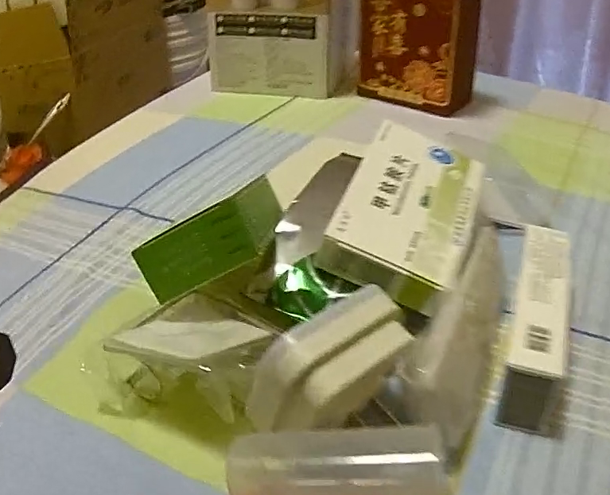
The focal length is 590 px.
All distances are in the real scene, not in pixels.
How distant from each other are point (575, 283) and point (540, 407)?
135 millimetres

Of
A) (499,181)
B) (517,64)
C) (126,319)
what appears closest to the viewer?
(126,319)

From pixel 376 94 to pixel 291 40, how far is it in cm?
10.4

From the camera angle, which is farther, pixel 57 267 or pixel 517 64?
pixel 517 64

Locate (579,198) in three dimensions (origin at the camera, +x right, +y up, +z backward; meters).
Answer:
(0.215, 0.046, -0.440)

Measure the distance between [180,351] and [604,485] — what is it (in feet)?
0.628

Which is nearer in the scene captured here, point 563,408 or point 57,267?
point 563,408

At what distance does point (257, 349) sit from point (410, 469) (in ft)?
0.306

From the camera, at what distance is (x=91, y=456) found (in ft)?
0.803

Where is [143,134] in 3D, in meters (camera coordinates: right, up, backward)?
(-0.156, 0.113, -0.559)

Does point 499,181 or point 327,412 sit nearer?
point 327,412

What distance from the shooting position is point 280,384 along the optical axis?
212 mm

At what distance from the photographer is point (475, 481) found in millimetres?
227

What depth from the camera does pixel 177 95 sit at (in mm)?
645

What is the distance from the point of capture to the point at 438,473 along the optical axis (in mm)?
184

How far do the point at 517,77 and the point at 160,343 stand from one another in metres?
1.486

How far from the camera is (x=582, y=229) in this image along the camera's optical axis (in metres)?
0.399

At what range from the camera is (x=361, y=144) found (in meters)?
0.518

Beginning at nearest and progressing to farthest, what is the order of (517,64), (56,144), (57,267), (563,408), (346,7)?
(563,408) → (57,267) → (346,7) → (56,144) → (517,64)

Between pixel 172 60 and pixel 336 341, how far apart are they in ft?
4.725

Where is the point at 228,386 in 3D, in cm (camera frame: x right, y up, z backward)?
(-3.2, -5.6, -23.7)

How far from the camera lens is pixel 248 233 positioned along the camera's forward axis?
0.269 metres

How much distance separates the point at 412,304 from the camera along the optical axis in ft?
0.984
